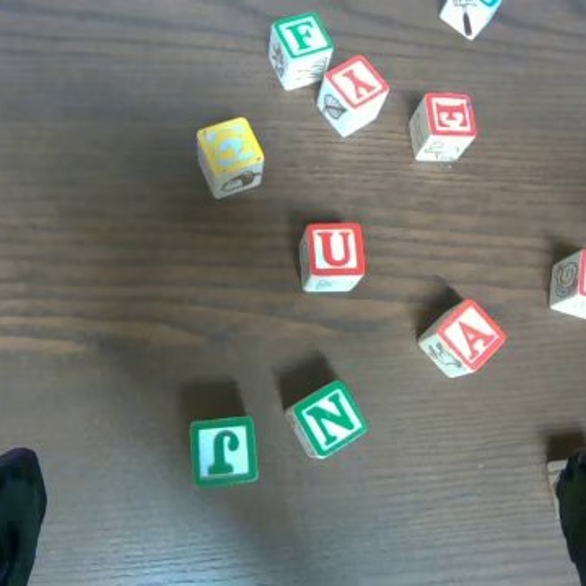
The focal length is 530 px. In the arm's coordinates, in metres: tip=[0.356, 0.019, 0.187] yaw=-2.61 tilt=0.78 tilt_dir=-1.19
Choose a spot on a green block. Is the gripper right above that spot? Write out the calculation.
Green block: pixel (222, 437)
Spot straight below the gripper: (242, 471)
Offset right in the image ≈ -0.011 m
Offset up in the image ≈ 0.016 m
Image right, in the arm's axes = (cos(yaw), sin(yaw)) = (cos(-2.61), sin(-2.61)) = (-0.862, -0.507)
Image up, in the arm's axes = (-sin(yaw), cos(yaw)) = (0.507, -0.862)
Move = offset right * image right + offset up * image up = -0.011 * (-0.862, -0.507) + 0.016 * (0.507, -0.862) = (0.018, -0.008) m
Goal = tip + move = (0.356, 0.019) + (0.018, -0.008) = (0.374, 0.011) m
Length of the move = sqrt(0.018^2 + (-0.008)^2) = 0.01970 m
Lined up (within 0.02 m)? 0.01970 < 0.02, so yes
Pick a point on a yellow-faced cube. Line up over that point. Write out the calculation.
Yellow-faced cube: pixel (230, 147)
Spot straight below the gripper: (242, 471)
Offset right in the image ≈ -0.015 m
Offset up in the image ≈ 0.172 m
Image right, in the arm's axes = (cos(yaw), sin(yaw)) = (cos(-2.61), sin(-2.61)) = (-0.862, -0.507)
Image up, in the arm's axes = (-sin(yaw), cos(yaw)) = (0.507, -0.862)
Move = offset right * image right + offset up * image up = -0.015 * (-0.862, -0.507) + 0.172 * (0.507, -0.862) = (0.100, -0.141) m
Goal = tip + move = (0.356, 0.019) + (0.100, -0.141) = (0.456, -0.122) m
Length of the move = sqrt(0.100^2 + (-0.141)^2) = 0.173 m
Lined up before the move (within 0.02 m)? 0.173 >= 0.02, so no
